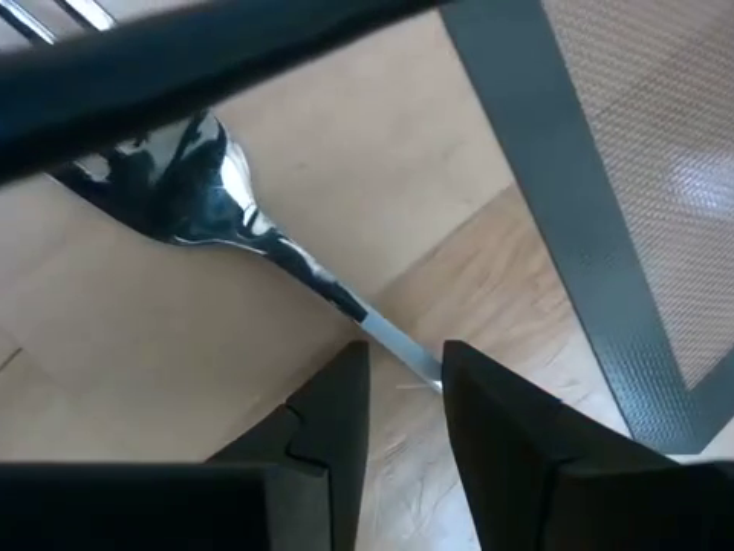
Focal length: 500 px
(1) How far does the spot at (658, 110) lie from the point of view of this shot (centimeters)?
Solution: Around 12.4cm.
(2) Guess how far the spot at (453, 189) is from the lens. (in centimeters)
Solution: Around 10.5cm.
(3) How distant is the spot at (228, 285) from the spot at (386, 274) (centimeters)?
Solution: Around 3.1cm.
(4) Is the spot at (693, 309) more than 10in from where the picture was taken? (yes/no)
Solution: No.
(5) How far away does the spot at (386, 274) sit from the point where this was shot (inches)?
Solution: Around 4.0in.
